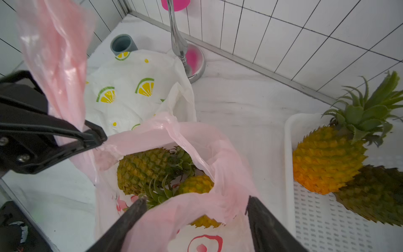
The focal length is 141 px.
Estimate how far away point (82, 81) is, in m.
0.104
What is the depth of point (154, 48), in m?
0.553
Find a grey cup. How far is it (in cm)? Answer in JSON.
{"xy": [122, 44], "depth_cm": 48.8}
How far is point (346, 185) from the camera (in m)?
0.292
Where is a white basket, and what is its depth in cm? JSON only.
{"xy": [289, 174], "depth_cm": 28.8}
